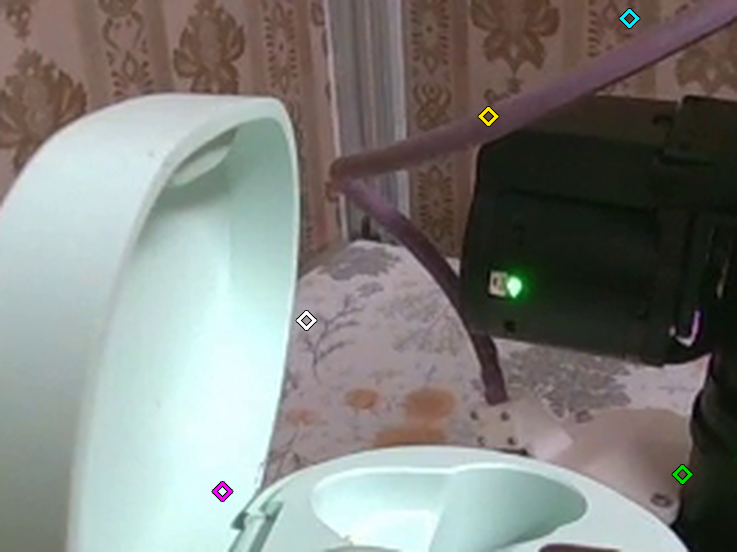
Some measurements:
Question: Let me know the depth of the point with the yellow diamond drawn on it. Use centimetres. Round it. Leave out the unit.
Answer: 29

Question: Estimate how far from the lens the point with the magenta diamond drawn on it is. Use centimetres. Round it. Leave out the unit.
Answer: 10

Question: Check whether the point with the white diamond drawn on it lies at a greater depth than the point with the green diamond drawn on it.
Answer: Yes

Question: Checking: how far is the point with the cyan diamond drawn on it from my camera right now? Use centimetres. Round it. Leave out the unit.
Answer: 71

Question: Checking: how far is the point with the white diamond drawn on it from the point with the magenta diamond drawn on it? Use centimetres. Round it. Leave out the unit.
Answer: 61

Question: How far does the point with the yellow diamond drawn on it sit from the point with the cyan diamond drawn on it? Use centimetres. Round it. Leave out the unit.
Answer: 46

